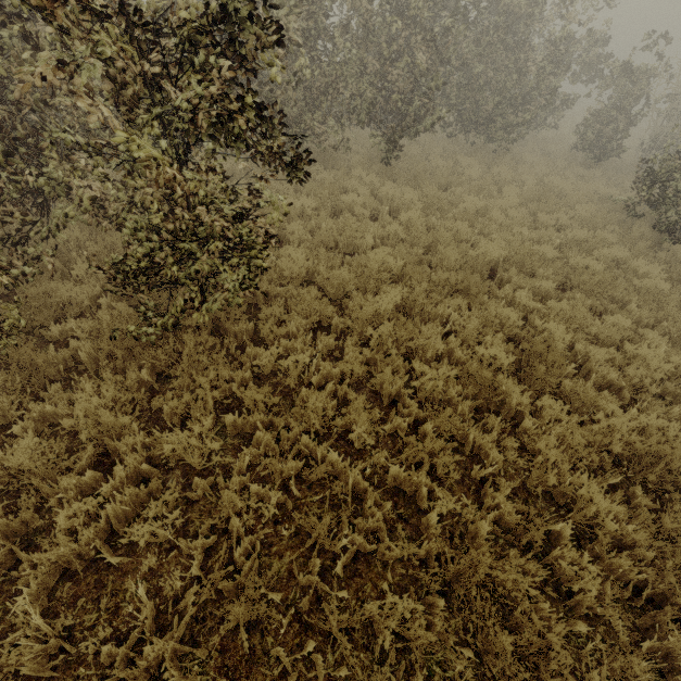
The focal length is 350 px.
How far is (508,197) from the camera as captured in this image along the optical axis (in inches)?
416

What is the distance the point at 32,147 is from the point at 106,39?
3.83 metres

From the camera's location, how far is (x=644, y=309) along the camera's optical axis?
664cm

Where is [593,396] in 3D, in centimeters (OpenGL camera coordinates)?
(340, -76, -470)

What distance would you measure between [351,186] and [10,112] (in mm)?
7284

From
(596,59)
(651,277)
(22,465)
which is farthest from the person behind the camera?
(596,59)

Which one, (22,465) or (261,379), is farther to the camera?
(261,379)

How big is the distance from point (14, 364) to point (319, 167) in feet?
29.4

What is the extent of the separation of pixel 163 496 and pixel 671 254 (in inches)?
465

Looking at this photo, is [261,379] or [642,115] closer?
[261,379]

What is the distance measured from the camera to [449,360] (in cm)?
542

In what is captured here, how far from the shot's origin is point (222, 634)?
268 cm

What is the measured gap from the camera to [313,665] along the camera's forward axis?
2.72m

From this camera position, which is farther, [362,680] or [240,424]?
[240,424]

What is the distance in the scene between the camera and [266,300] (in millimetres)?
5903

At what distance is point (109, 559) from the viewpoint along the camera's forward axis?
9.12 feet

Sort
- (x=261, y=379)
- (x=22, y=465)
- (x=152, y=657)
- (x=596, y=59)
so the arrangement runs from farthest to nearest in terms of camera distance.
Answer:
(x=596, y=59)
(x=261, y=379)
(x=22, y=465)
(x=152, y=657)

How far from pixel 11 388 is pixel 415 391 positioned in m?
4.72

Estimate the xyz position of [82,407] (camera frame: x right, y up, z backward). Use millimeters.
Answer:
(-2584, -672, -3452)

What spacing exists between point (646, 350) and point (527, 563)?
13.2 ft

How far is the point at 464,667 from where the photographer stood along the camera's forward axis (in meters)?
2.80

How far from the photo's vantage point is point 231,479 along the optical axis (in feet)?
11.0

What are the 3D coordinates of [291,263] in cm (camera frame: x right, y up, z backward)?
(-84, 132, -595)
